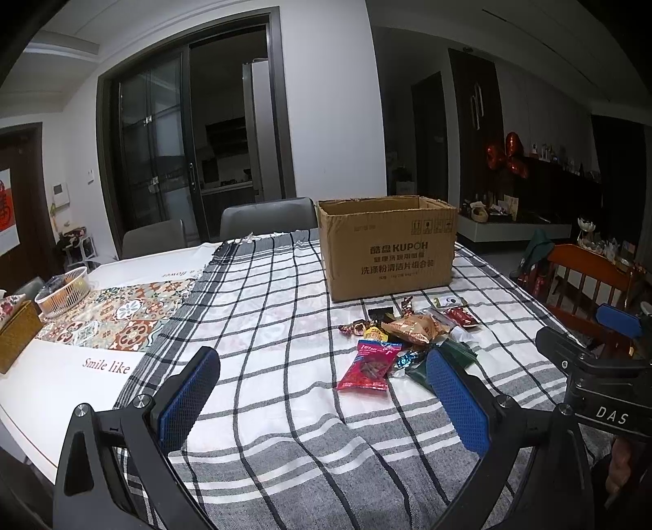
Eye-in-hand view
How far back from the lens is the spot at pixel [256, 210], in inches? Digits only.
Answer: 35.2
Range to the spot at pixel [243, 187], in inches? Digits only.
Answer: 126.6
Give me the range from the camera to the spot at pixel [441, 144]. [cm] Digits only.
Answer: 246.7
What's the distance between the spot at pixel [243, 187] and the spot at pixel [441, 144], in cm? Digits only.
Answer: 267.4
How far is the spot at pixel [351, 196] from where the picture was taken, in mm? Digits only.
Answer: 1559
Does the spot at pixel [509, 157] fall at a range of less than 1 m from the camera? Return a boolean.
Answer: false
